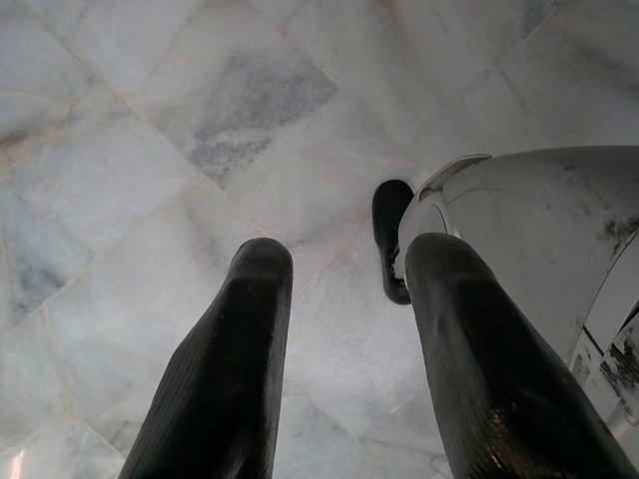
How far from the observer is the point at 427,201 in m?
0.286

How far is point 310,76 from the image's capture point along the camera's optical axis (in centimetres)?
61.2

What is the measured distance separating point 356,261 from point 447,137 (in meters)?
0.233

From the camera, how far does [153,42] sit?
0.619 metres

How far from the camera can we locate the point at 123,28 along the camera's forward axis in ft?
2.034

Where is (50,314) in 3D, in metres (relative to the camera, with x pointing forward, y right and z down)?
(0.657, -0.443, 0.127)

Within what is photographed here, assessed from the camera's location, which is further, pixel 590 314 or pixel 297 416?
pixel 297 416

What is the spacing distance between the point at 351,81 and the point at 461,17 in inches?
7.32

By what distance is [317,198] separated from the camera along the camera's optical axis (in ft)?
2.052

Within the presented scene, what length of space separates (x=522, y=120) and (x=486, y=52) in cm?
11.4

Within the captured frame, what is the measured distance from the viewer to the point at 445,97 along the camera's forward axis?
60.6cm

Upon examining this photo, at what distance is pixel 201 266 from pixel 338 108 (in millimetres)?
326

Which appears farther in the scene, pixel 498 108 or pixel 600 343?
pixel 498 108

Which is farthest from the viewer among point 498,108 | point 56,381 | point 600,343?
point 56,381

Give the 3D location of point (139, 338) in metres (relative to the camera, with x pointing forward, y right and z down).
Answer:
(0.654, -0.296, 0.164)

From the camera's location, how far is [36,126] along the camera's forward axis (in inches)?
25.01

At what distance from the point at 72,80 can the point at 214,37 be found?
9.13 inches

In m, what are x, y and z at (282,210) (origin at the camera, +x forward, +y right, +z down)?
(0.629, -0.063, -0.042)

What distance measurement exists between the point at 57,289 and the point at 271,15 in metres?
0.549

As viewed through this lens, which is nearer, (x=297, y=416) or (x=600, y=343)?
(x=600, y=343)

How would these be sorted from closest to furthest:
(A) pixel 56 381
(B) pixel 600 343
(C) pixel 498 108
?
(B) pixel 600 343
(C) pixel 498 108
(A) pixel 56 381

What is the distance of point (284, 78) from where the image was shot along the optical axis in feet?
2.016

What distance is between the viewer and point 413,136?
0.612 meters
